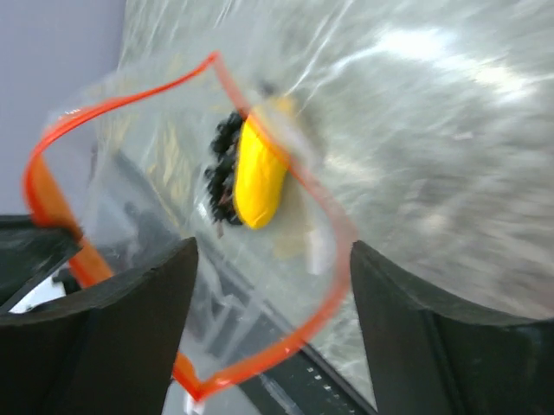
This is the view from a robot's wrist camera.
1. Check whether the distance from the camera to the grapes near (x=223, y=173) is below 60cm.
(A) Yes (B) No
(A) Yes
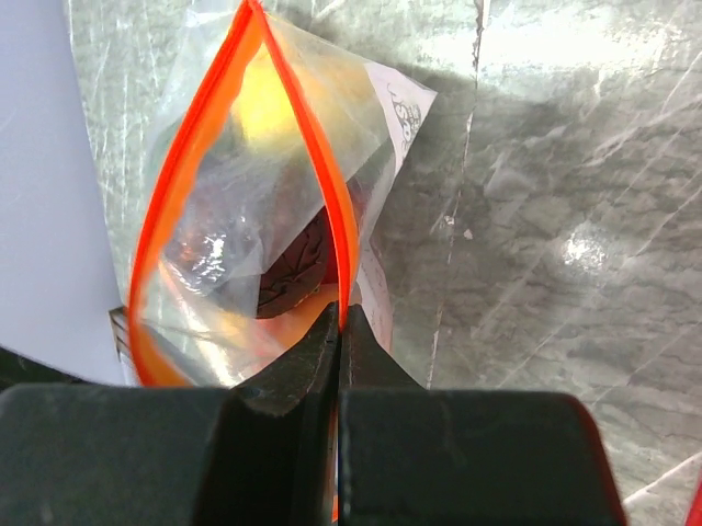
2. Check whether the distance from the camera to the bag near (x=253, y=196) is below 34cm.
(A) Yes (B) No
(A) Yes
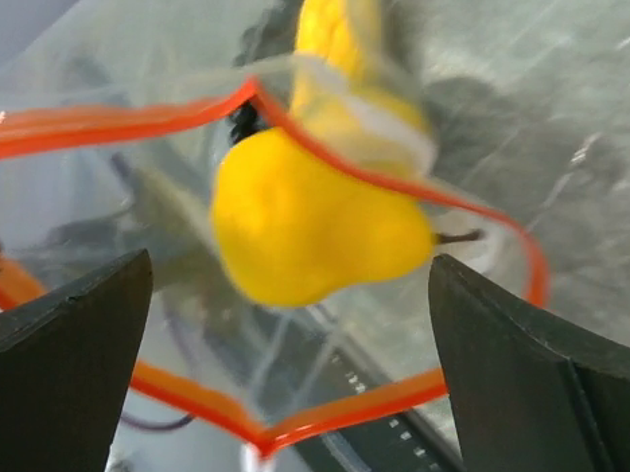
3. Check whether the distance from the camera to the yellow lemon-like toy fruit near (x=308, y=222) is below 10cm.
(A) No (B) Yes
(A) No
